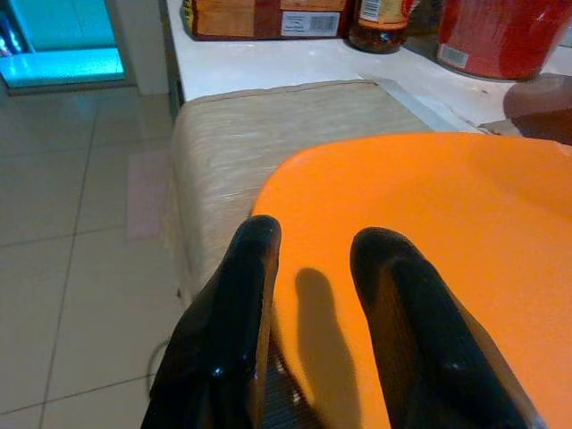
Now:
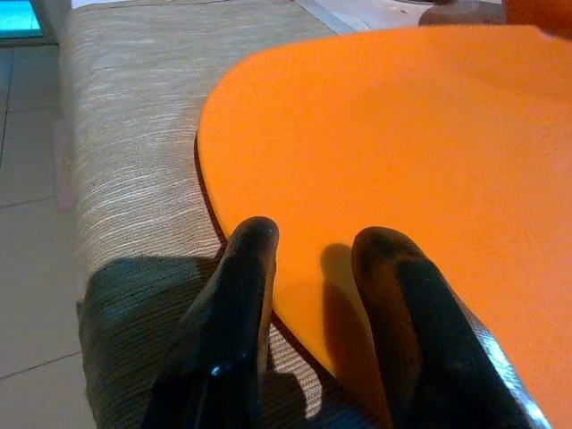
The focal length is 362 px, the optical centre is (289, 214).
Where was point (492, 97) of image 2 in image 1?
out of view
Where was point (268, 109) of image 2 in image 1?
[371, 219]
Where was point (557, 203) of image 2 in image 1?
out of view
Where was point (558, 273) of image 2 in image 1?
out of view
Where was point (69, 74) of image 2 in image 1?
[184, 165]
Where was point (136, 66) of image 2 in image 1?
[244, 163]
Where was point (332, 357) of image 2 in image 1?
out of view
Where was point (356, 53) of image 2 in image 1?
[448, 154]
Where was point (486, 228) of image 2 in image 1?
out of view
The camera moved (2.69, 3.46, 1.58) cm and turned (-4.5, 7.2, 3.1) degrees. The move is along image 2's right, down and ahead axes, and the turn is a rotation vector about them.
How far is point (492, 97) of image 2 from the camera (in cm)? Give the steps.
Same point in image 1: out of view, so can't triangulate
Depth ≈ 19.5 cm
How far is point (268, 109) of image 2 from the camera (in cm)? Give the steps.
Same point in image 1: (371, 219)
Lens distortion: small
Without the rotation = (371, 219) rotated by (4.5, -7.2, -3.1) degrees = (324, 188)
Disparity in y = 188 − 109 = 79 px
Pixels from centre = 188 − 214 = -26 px
Depth = (focal length × move down − pixels from centre × move ahead) / disparity = (362 × 3.46 − (-26) × 1.58) / 79 = (1252.52 − (-41.08)) / 79 = 1293.6 / 79 = 16.4 cm
